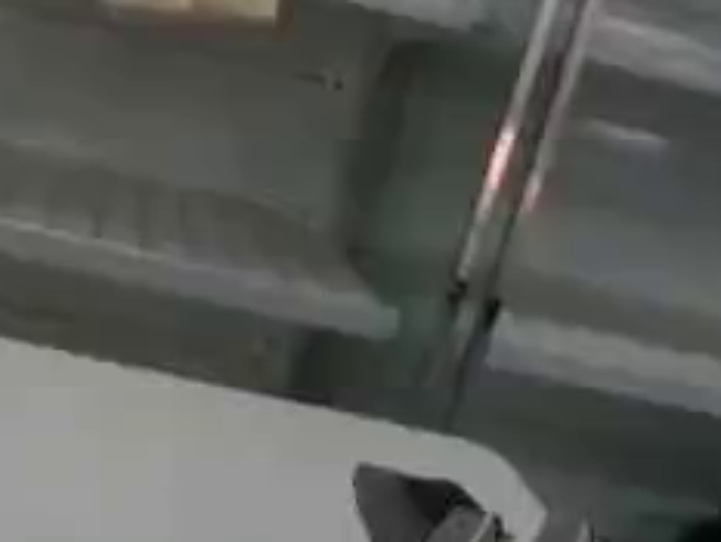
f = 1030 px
(1) The surface at (249, 224) and the surface at (106, 537): which one is nearer to the camera?
Solution: Looks like the surface at (106, 537).
(2) Estimate how far from the lens the surface at (601, 205) is.
Solution: 1.64 m or so.
(3) Looking at this photo, what's the depth of the surface at (635, 209)?
Solution: 1.65 m, roughly.
(4) Of the surface at (292, 243) and the surface at (44, 506), which has the smaller depth?
Solution: The surface at (44, 506), I think.
(5) Where along the depth axis is the surface at (422, 469), counting from the camera?
Solution: Roughly 0.62 m.
(6) How far is the surface at (44, 506) away from the surface at (635, 209)?
Solution: 1.34 m
